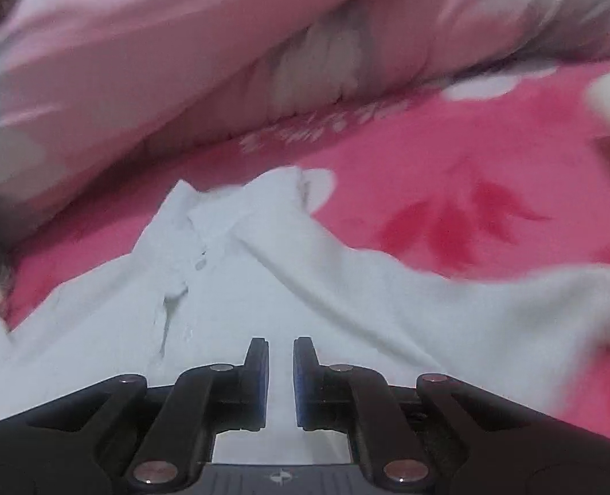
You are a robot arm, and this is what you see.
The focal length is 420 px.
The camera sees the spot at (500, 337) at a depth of 23.0 cm.
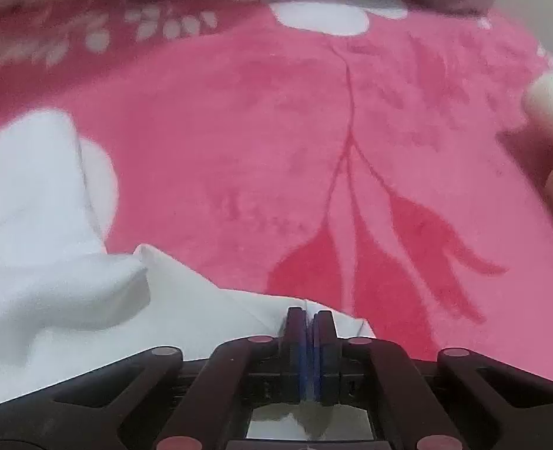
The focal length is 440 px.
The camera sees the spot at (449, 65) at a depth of 32.5 cm.
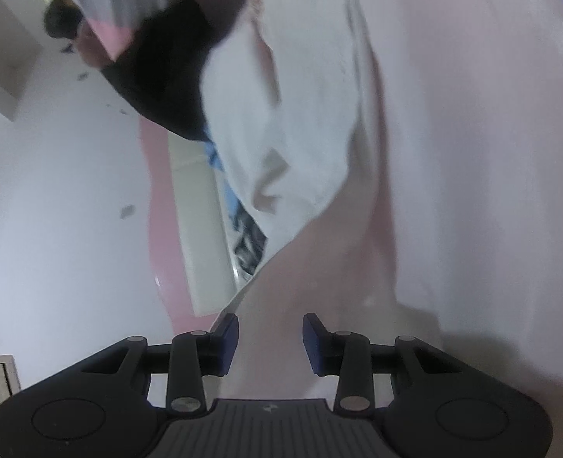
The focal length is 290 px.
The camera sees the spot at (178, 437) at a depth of 4.2 cm.
